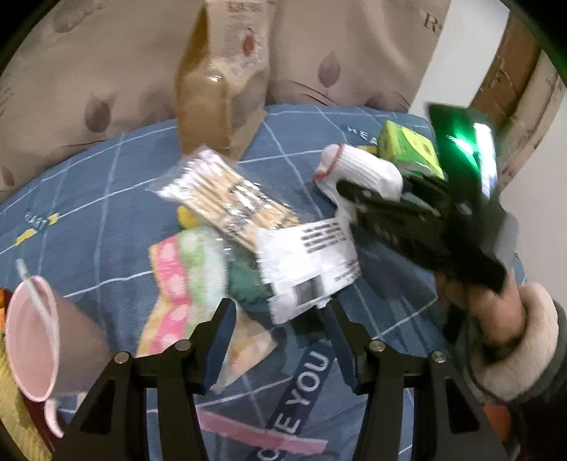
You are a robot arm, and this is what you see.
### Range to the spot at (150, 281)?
17.2 centimeters.

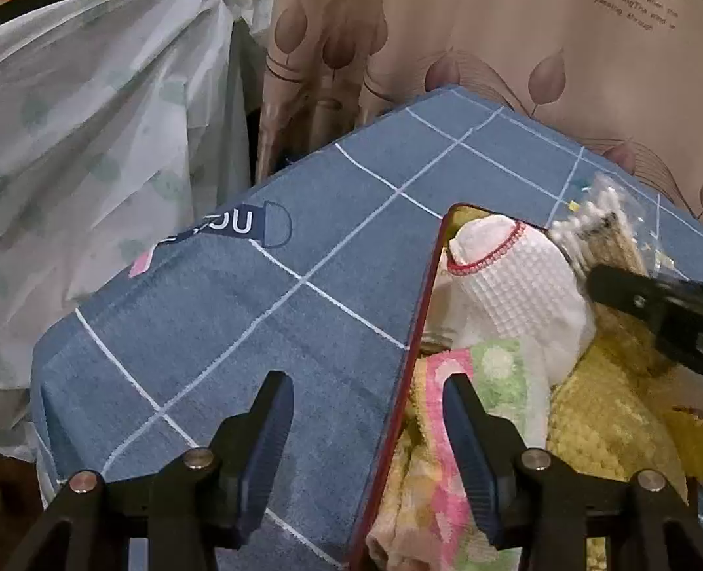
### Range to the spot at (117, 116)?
49.9 centimeters.

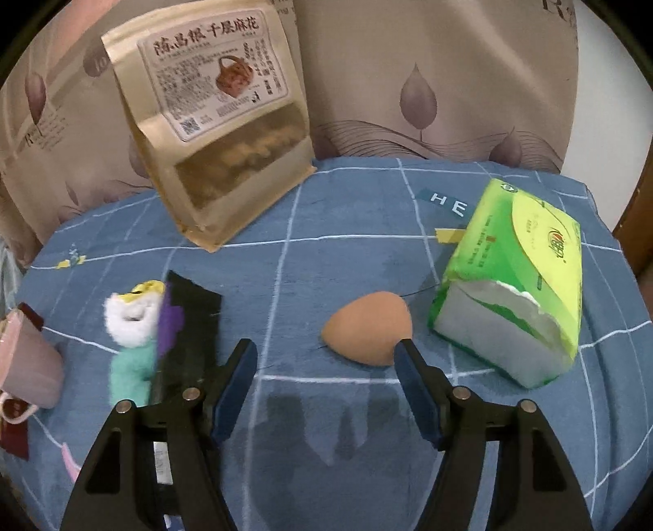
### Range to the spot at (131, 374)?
12.4 centimeters.

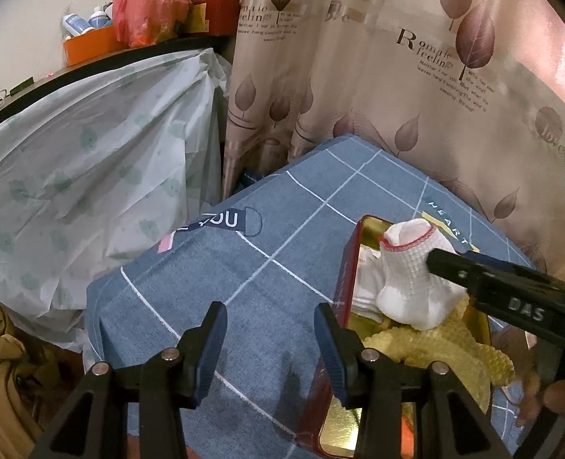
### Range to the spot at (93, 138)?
39.0 centimeters.

